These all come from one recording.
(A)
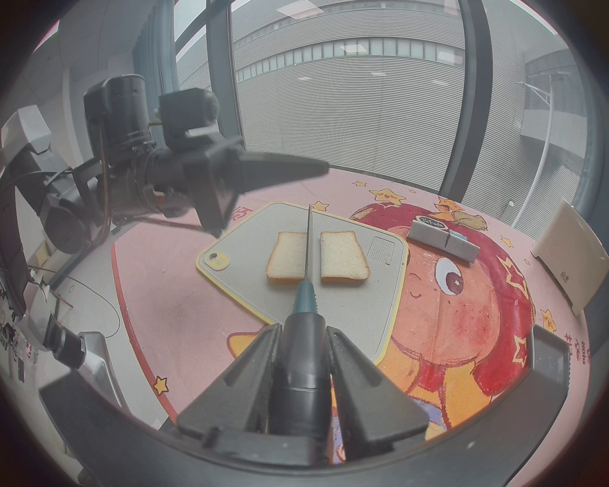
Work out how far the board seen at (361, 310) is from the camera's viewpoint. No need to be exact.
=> Roughly 16 cm.
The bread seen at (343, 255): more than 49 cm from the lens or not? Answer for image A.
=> No.
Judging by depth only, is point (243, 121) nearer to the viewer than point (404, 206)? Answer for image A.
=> No.
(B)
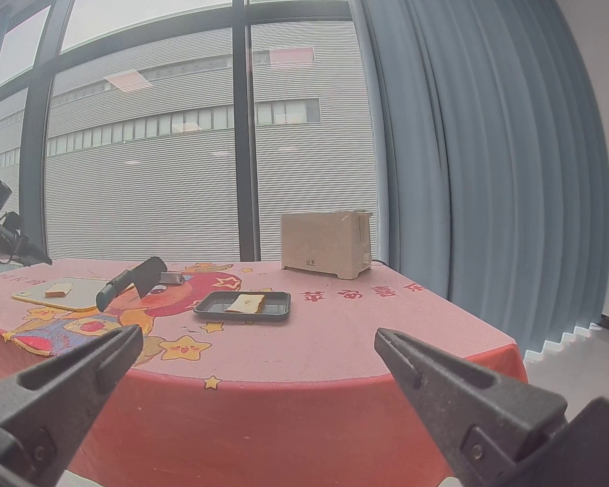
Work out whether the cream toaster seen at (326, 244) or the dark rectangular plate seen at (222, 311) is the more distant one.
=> The cream toaster.
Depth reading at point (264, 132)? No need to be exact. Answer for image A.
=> Roughly 99 cm.
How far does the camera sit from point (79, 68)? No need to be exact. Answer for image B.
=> Roughly 93 cm.
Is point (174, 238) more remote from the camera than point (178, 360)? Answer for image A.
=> Yes.
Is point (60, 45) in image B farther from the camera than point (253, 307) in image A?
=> Yes.
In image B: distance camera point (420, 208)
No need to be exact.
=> Roughly 90 cm.
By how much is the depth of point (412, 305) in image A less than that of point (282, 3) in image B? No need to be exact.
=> 77 cm.
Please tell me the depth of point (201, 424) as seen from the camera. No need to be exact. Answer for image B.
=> Roughly 23 cm.
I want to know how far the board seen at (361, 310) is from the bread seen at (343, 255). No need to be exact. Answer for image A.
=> Roughly 7 cm.
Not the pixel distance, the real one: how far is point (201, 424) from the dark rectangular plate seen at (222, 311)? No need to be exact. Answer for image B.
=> Roughly 19 cm.
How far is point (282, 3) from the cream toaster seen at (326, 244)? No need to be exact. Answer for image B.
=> Roughly 127 cm.
